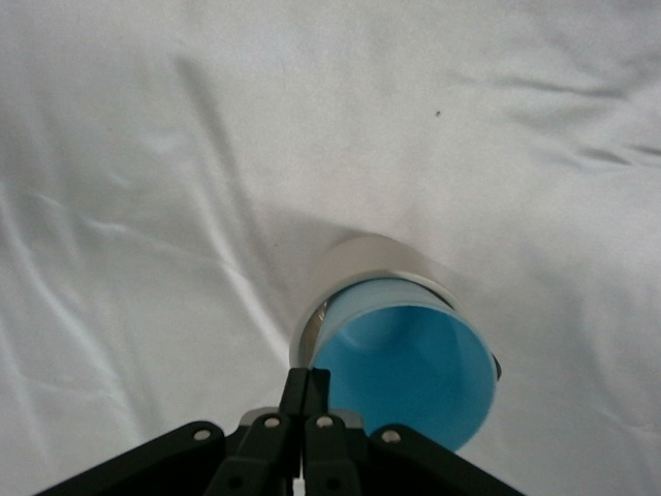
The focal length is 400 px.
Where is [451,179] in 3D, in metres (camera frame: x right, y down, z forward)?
(0.075, -0.047, 0.254)

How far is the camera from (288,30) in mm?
229

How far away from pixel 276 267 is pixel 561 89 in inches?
8.22

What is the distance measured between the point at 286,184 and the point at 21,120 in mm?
168

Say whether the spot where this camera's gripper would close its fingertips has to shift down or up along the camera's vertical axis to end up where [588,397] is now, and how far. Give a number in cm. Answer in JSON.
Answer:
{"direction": "down", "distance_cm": 4.9}

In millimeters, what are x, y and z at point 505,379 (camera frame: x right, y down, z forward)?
(130, 96, 301)

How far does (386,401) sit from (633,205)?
8.12 inches

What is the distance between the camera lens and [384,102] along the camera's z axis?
24.1cm

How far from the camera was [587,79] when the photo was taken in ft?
0.770

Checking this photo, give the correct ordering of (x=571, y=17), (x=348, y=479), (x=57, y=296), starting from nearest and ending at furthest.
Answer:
(x=348, y=479) < (x=571, y=17) < (x=57, y=296)

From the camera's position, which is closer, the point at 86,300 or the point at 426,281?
the point at 426,281

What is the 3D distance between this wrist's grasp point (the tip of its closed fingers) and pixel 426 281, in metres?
0.079

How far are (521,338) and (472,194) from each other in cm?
11.5

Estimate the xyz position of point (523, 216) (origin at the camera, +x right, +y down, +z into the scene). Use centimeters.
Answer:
(12.4, -2.4, 26.1)

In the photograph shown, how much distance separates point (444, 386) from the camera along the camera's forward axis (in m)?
0.193

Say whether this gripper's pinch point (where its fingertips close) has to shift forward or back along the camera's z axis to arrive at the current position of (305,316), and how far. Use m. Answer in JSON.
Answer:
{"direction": "forward", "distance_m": 0.029}

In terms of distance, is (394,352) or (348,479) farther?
(394,352)

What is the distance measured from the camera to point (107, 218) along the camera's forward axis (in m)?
0.265

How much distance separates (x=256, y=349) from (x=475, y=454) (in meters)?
0.199

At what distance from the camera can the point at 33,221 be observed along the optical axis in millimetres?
266

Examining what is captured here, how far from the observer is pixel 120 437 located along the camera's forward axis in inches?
12.77

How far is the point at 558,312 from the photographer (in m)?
0.283

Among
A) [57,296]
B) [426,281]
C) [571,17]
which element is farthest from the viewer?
[57,296]

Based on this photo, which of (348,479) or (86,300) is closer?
(348,479)

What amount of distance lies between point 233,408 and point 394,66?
0.887 feet

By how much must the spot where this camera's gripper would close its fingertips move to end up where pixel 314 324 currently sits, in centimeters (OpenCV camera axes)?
(0.1, -2.6, 3.7)

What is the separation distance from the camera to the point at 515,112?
24.1cm
